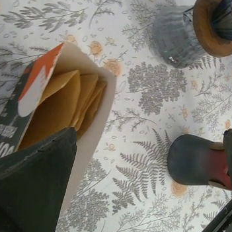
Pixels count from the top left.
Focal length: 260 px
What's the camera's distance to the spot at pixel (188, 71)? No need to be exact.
roughly 48 centimeters
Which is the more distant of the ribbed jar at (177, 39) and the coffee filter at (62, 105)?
the ribbed jar
